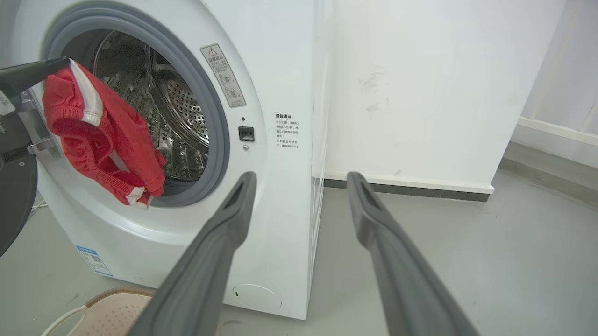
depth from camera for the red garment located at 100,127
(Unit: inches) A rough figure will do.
12 inches

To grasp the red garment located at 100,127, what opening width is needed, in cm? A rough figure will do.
11 centimeters

